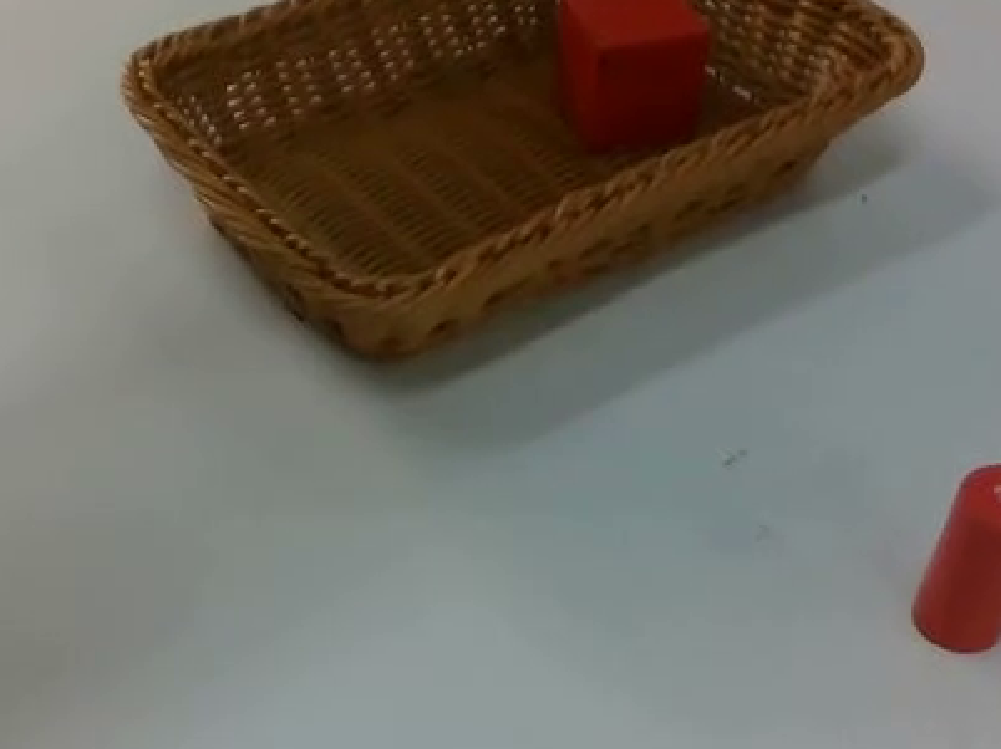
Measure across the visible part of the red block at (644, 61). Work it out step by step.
Physical span ≈ 6.0 cm
Edge pixels: (560, 66), (704, 59)
Span in pixels = √((704 - 560)² + (66 - 59)²) = 144 px
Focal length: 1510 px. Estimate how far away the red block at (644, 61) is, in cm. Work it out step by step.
Depth = focal length × physical span / span in pixels = 1510 × 6.0 / 144 = 62.9 cm
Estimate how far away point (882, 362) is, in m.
0.59
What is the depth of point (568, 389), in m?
0.58
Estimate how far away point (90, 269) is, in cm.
63.9
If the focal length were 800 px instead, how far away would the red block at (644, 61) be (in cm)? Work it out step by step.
Depth = focal length × physical span / span in pixels = 800 × 6.0 / 144 = 33.3 cm
